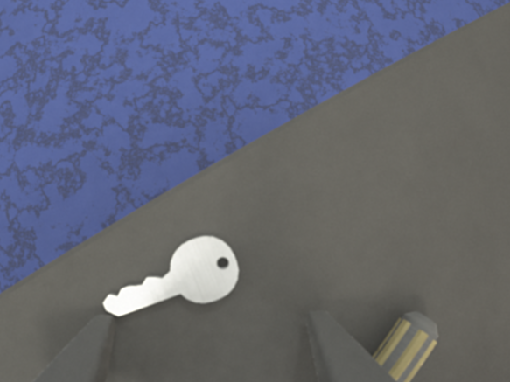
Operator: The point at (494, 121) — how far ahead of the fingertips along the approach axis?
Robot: 0.04 m ahead.
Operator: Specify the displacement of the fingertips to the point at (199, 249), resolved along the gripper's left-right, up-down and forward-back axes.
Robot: To get to the point at (199, 249): 0.00 m left, 0.02 m up and 0.01 m forward.
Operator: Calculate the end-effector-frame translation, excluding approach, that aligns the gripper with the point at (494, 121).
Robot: Slide 0.12 m right and 0.06 m up.
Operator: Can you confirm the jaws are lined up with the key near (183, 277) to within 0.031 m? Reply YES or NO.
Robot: YES
